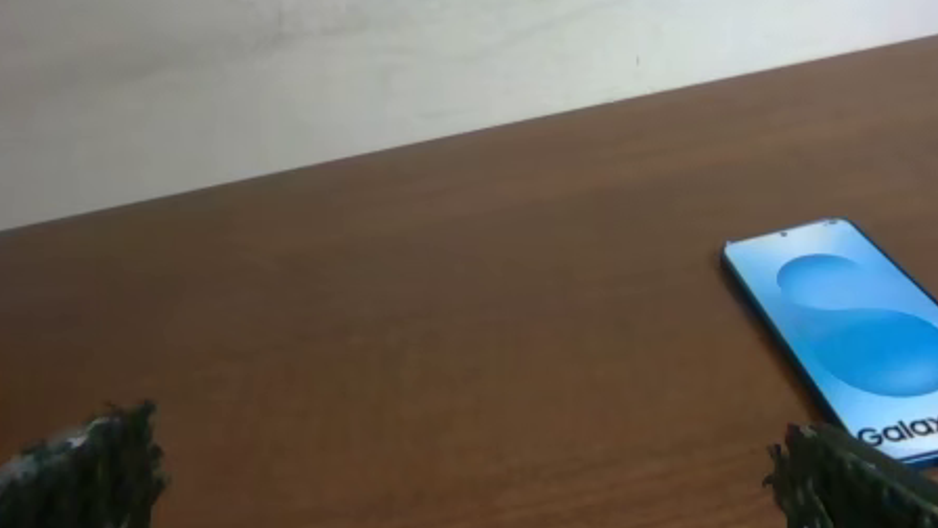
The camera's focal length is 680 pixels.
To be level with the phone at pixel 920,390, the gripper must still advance 14.7 centimeters.
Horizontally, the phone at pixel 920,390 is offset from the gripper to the right.
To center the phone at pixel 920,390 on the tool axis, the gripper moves 18.2 centimeters right and 11.6 centimeters down.
